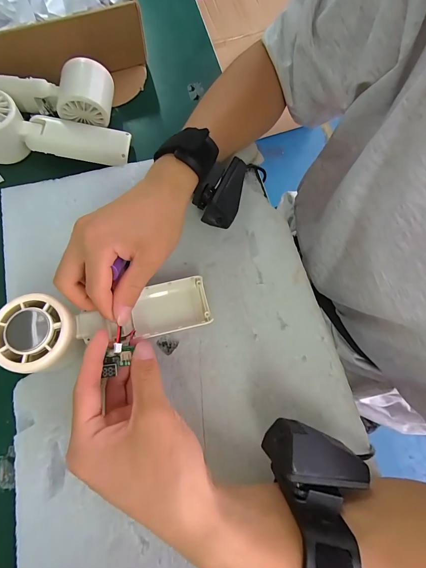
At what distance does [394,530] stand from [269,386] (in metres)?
0.109

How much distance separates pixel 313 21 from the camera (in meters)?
0.235

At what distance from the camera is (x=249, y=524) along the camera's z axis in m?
0.185

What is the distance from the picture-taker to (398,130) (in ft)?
0.680

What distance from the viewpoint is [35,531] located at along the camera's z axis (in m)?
0.229

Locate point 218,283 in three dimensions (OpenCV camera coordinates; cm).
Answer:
(0.4, -0.3, 28.6)

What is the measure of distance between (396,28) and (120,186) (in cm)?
25.8

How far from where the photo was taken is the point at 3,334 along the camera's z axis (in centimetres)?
20.5

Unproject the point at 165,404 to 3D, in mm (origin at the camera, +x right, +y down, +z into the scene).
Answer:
(-31, 74, 192)

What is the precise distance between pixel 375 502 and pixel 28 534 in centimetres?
24.7

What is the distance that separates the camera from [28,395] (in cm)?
25.0

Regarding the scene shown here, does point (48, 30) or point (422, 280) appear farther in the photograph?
point (48, 30)

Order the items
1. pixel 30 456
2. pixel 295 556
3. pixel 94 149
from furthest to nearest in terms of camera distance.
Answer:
1. pixel 94 149
2. pixel 30 456
3. pixel 295 556

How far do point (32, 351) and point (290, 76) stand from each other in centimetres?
33.5

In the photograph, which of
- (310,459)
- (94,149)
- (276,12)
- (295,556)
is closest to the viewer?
(295,556)

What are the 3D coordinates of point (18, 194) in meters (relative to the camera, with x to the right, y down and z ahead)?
(-0.203, -0.094, 0.281)

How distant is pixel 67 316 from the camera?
21.8cm

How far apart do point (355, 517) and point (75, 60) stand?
0.451m

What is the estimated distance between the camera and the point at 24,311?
210 millimetres

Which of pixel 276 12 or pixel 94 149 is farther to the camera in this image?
pixel 276 12

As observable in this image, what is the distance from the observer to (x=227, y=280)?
0.943 feet

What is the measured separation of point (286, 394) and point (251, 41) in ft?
3.937

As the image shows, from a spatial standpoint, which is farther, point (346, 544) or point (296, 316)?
point (296, 316)
